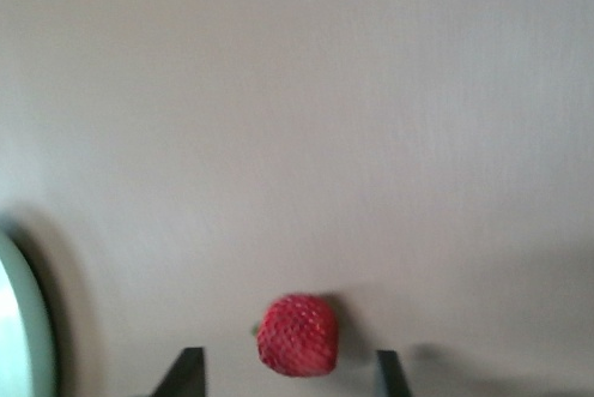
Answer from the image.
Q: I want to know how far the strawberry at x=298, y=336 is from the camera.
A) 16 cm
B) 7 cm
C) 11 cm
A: A
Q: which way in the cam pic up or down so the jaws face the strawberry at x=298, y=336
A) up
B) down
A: A
